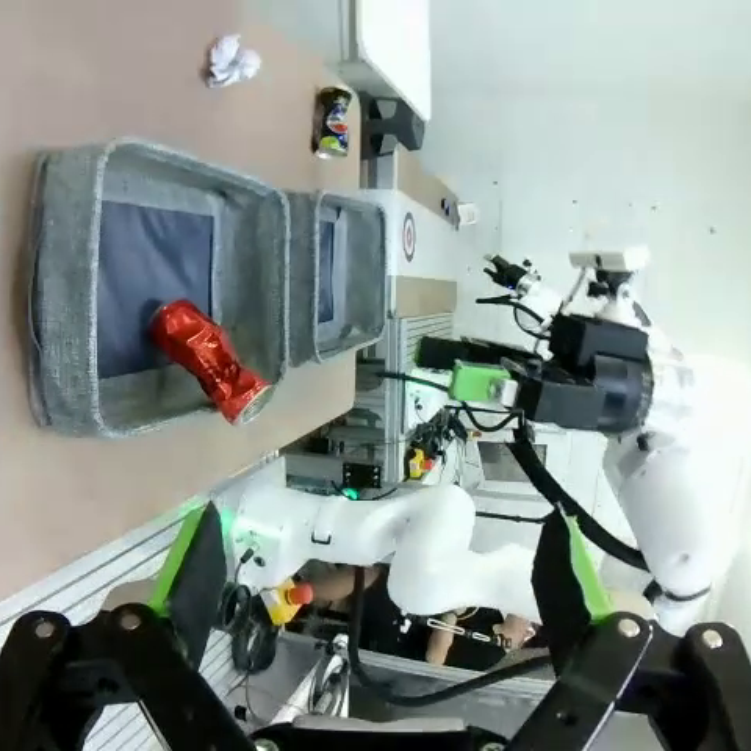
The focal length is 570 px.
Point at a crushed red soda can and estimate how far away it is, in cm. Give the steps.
Pixel: (193, 340)
Opposite edges: (161, 307), (259, 411)
Size in pixels = sqrt((259 - 161)^2 + (411 - 307)^2) = 143 px
Physical size ≈ 13.2 cm
Depth = focal length * physical size / size in pixels = 570 * 13.2 / 143 = 52.6 cm
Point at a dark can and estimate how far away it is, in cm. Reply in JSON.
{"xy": [332, 140], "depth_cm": 81.0}
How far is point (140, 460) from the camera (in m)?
0.526
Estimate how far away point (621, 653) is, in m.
0.086
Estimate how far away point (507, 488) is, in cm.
318.9
